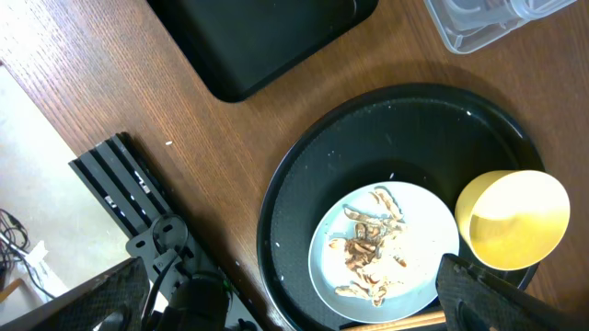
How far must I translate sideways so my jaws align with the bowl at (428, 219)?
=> right 16.6 cm
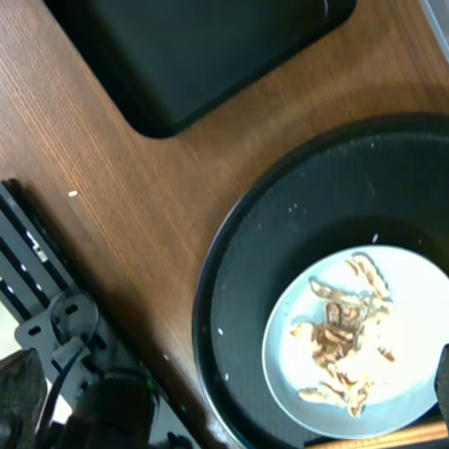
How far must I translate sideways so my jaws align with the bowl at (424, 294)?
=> right 16.5 cm
